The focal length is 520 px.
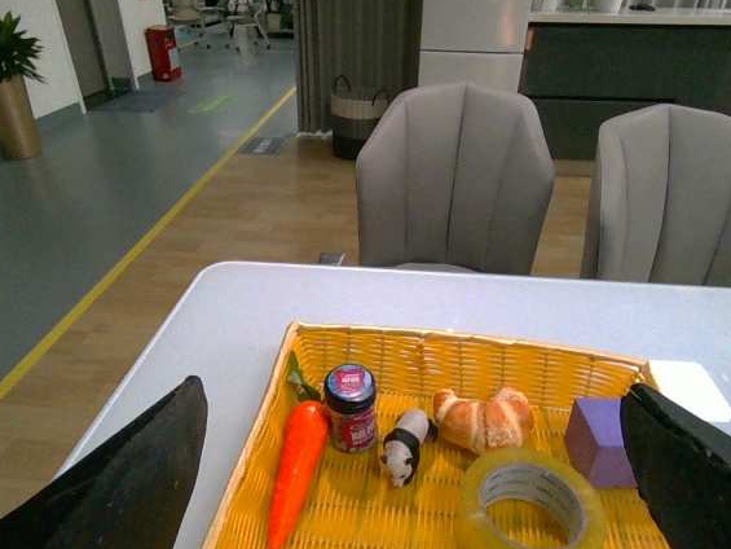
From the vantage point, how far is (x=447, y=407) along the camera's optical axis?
19.59 inches

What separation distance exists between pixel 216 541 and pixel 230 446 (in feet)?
0.53

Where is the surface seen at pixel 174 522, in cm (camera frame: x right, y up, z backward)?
(-3.2, -4.2, -8.6)

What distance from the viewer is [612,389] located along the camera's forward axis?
54.0 centimetres

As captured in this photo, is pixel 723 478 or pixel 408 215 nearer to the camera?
pixel 723 478

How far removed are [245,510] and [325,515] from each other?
0.251ft

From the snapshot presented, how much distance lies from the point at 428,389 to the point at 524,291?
1.015 ft

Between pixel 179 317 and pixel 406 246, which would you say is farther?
pixel 406 246

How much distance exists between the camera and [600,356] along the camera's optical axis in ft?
1.76

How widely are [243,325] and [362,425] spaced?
297mm

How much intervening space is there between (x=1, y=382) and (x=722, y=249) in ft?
6.48

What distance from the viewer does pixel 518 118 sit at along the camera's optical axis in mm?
1010

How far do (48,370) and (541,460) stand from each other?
1714 mm

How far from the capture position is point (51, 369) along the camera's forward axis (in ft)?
5.46

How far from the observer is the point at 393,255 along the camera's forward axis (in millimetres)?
1163

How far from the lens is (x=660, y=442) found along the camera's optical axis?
0.281ft

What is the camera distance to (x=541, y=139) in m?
1.00

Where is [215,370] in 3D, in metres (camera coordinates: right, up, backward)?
(-0.181, -0.117, -0.619)

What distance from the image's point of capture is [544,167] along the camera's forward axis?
992 mm

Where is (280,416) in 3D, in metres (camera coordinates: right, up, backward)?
(-0.079, -0.131, -0.473)

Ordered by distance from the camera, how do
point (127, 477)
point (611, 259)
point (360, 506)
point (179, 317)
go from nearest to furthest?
point (127, 477)
point (360, 506)
point (179, 317)
point (611, 259)

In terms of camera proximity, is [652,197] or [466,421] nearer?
[466,421]

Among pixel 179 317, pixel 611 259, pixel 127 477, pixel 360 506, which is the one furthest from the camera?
pixel 611 259
